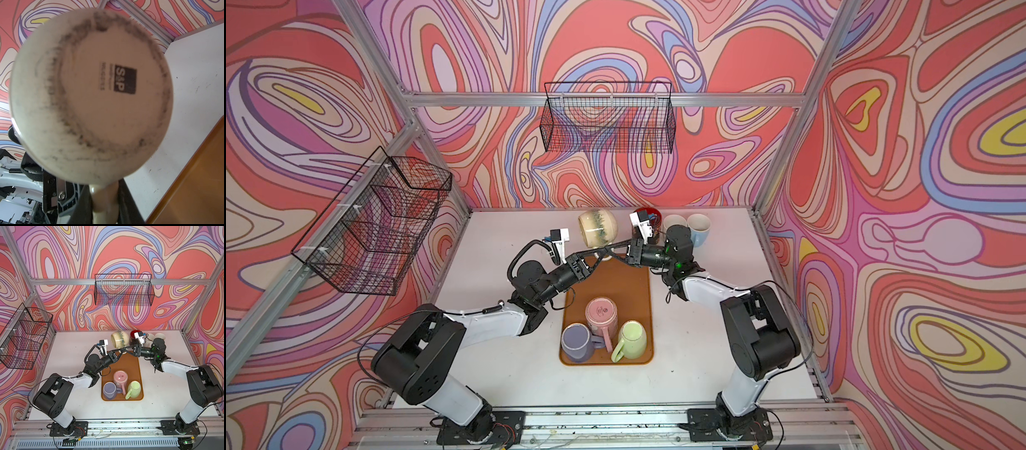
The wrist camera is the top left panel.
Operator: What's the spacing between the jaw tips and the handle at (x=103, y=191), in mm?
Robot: 29 mm.
